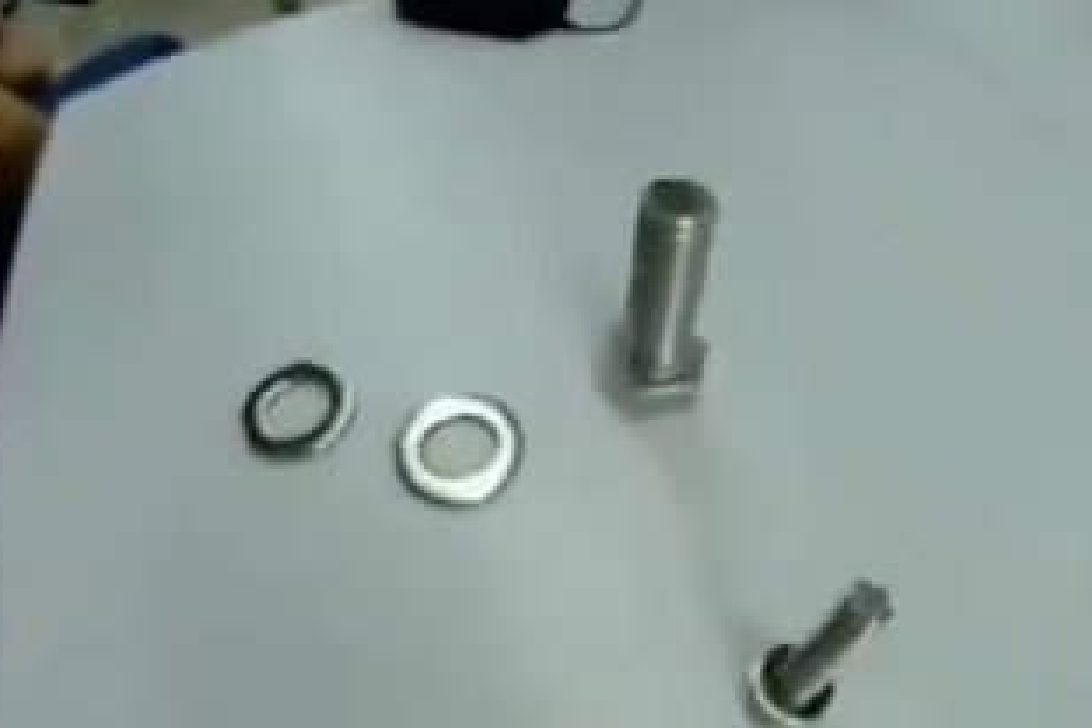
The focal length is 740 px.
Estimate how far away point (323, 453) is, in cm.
20.6
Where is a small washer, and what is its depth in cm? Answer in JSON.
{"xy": [460, 411], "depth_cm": 21.4}
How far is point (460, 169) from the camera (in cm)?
28.4
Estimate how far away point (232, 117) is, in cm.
31.6
